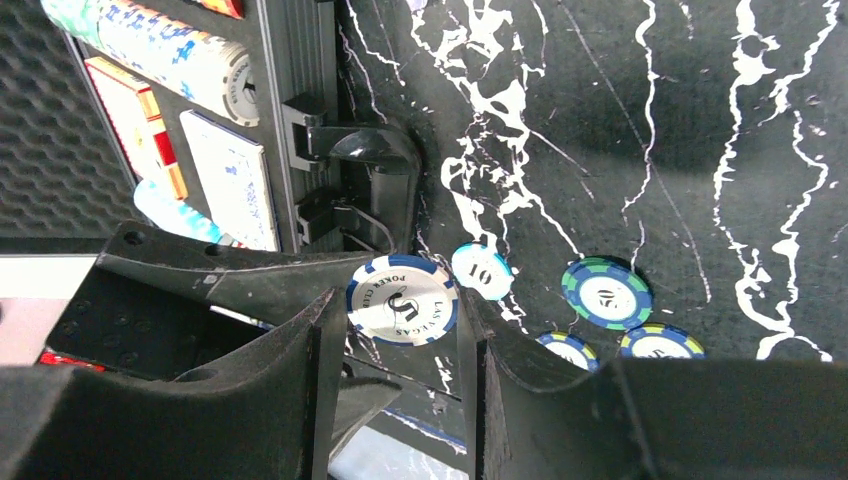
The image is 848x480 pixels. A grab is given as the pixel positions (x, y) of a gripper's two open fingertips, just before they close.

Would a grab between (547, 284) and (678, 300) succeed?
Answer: No

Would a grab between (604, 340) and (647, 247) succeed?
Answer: Yes

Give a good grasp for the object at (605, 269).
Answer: [[587, 329], [631, 245]]

